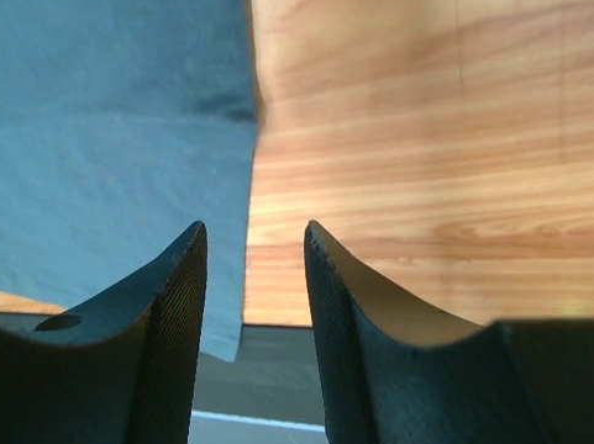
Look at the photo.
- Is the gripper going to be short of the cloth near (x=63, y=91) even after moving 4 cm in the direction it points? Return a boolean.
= True
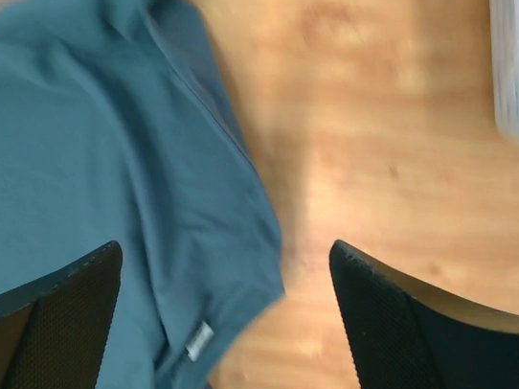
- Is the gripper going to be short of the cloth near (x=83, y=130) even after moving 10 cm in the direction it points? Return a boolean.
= True
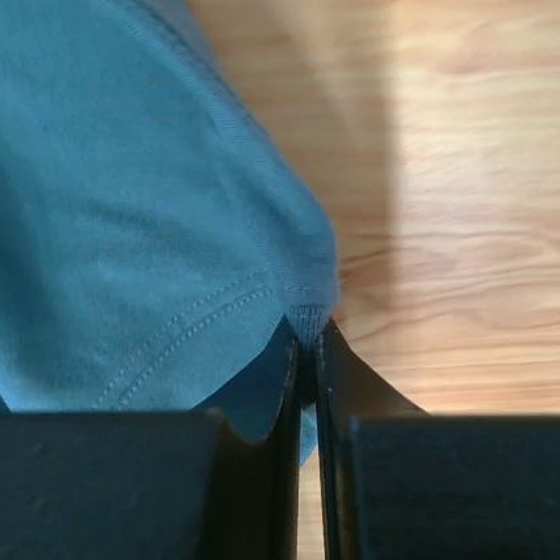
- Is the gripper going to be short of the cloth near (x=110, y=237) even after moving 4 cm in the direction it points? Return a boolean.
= False
